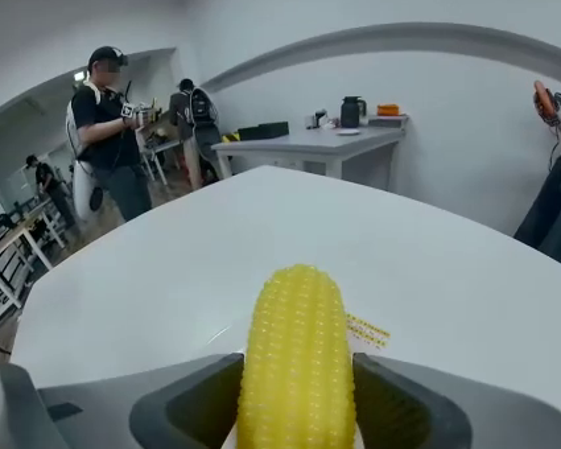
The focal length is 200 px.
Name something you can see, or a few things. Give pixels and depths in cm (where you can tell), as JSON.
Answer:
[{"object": "white table", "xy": [428, 260], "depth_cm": 17.5}, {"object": "yellow corn cob", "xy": [292, 407]}]

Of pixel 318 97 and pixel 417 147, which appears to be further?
pixel 318 97

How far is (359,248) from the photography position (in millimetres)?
207

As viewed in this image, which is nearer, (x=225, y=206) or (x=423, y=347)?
(x=423, y=347)

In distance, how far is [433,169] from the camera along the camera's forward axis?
1257 millimetres

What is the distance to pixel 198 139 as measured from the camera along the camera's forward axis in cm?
203.6

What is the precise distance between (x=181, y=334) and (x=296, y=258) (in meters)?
0.132

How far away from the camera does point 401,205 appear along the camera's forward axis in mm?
275

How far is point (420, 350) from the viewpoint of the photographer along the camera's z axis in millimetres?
103

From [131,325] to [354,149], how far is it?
949 millimetres

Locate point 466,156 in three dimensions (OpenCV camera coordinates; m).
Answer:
(1.254, -0.522, 1.042)

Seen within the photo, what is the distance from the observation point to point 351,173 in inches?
68.47

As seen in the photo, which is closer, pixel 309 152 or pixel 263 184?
pixel 263 184

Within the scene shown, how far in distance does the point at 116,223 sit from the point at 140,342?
2893 millimetres

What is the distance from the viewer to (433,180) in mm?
1285

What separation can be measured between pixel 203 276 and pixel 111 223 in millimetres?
3005

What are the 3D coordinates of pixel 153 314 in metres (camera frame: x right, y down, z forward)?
(-0.125, 0.083, 0.165)

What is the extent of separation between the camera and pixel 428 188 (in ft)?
4.400
